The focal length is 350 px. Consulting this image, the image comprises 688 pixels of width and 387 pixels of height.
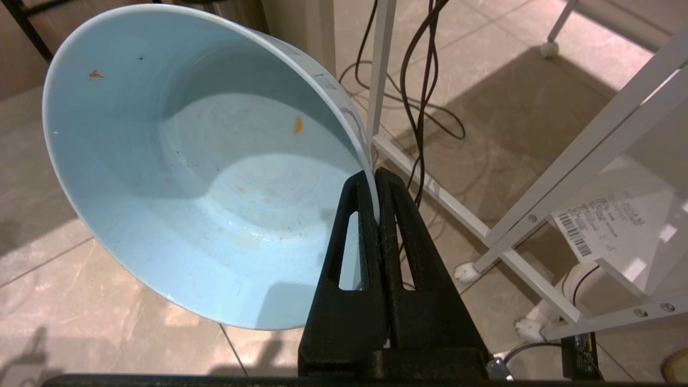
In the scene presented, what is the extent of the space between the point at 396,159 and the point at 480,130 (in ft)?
1.203

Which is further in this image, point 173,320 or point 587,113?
point 587,113

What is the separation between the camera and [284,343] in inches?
27.87

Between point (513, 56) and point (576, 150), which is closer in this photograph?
point (576, 150)

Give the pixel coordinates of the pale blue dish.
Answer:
[188,188]

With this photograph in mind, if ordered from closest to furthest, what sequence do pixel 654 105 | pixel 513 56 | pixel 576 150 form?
pixel 654 105
pixel 576 150
pixel 513 56

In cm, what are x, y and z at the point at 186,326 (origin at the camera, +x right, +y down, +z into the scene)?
(-33.2, 27.2, 72.4)

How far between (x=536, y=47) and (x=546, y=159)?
1.520 feet

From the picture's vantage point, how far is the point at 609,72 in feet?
3.579

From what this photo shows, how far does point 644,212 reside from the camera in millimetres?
512

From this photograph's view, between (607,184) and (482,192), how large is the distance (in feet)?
1.136

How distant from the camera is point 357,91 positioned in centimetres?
104.7

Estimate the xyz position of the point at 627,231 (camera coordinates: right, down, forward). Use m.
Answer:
(0.412, 0.050, 0.496)

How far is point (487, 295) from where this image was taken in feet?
2.471

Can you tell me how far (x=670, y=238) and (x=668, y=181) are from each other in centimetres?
10.9

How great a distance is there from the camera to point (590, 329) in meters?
0.553

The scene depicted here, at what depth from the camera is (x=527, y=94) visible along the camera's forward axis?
1038mm

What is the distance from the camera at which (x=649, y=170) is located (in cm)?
55.2
